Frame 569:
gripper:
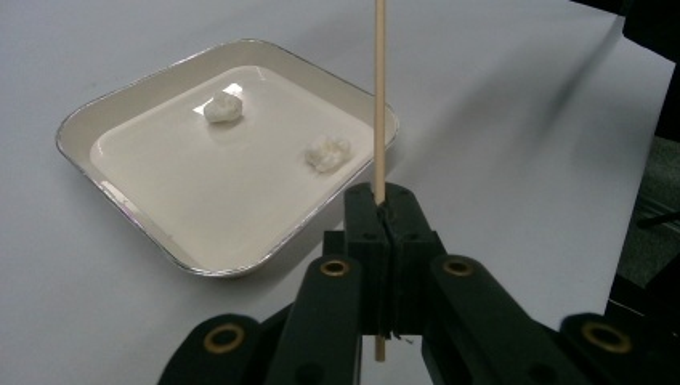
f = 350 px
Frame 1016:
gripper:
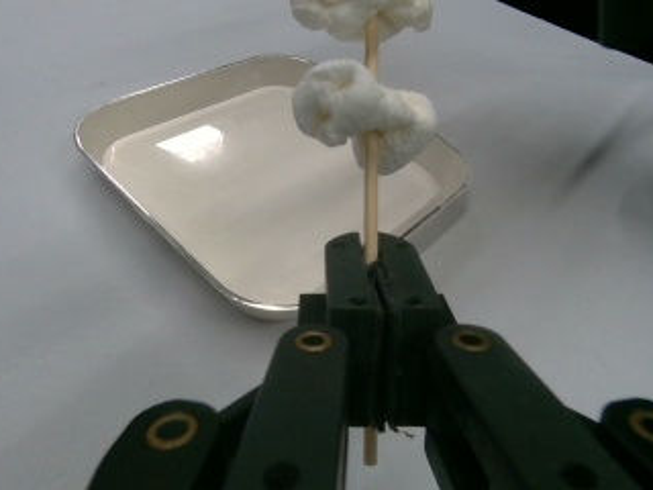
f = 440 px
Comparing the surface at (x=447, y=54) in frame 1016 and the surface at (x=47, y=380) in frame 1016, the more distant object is the surface at (x=447, y=54) in frame 1016.
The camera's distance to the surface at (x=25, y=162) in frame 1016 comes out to 200 millimetres.
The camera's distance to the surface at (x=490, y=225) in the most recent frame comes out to 225 millimetres.
